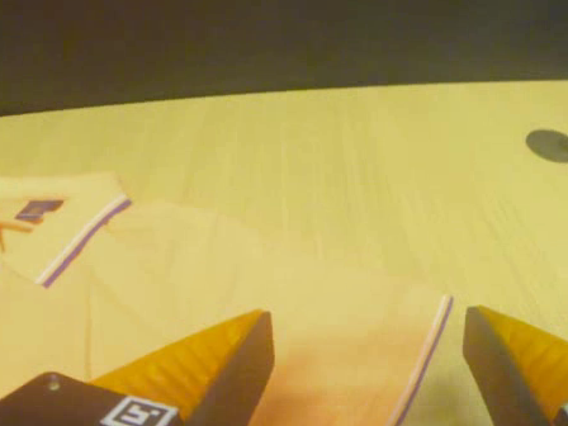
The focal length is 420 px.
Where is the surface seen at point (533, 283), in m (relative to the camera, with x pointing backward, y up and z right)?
(-0.209, -0.055, 0.146)

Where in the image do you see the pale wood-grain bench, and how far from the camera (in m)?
[369, 184], 0.291 m

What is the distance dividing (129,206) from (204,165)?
0.07m

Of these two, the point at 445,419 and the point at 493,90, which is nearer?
the point at 445,419

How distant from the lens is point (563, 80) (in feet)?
1.26

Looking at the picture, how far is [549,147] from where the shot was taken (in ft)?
0.96

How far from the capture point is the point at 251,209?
11.27 inches

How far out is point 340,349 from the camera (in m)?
0.20

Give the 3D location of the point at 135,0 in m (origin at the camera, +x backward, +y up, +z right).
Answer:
(-0.329, 0.222, -0.160)

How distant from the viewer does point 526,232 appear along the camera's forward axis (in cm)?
23.7

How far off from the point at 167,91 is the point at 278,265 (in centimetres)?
28.0

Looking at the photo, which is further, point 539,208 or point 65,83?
point 65,83

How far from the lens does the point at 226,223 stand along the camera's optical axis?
0.28 meters

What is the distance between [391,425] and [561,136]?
313 millimetres

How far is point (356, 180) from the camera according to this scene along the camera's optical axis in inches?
11.66

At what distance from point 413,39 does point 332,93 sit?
4.17 inches

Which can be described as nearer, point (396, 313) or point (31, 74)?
point (396, 313)

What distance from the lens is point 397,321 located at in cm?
21.1
